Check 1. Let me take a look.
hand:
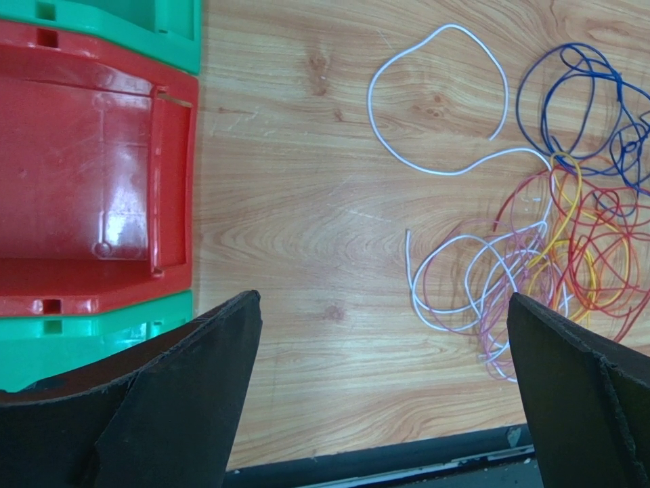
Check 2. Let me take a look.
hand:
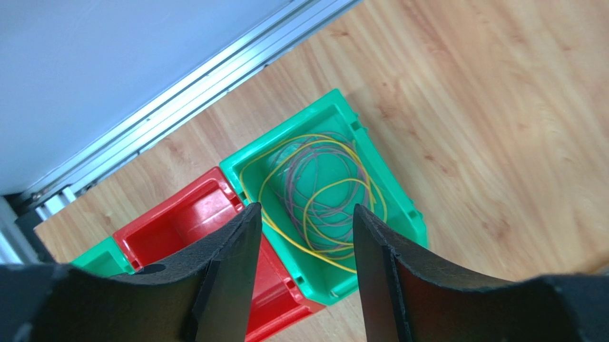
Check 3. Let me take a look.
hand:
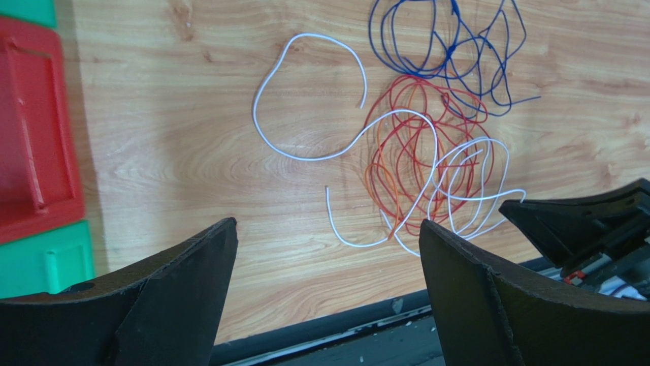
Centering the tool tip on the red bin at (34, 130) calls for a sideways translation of 17.5 centimetres to the left.
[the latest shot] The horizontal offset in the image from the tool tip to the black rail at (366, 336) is 4.4 centimetres to the right.
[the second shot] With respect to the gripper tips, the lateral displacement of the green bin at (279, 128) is 2.5 centimetres to the left.
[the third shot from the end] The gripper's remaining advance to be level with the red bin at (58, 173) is 10.9 centimetres.
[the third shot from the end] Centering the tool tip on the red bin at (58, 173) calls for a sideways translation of 18.7 centimetres to the left.
